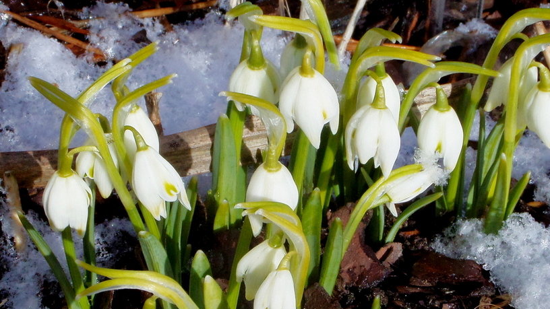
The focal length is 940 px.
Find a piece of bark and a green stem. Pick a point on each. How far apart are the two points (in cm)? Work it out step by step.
Piece of bark: pixel (445, 270), depth ≈ 36.4 cm
Green stem: pixel (74, 267), depth ≈ 33.7 cm
Offset across the image ≈ 13.7 cm
Depth offset = 36.4 − 33.7 = 2.7 cm
Straight-line distance = √(offset across the image² + depth offset²) = √(13.7² + 2.7²) = 14.0 cm
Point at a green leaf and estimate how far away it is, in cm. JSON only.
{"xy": [54, 268], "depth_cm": 33.6}
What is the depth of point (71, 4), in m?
0.527
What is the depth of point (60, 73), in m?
0.467
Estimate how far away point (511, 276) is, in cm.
35.7
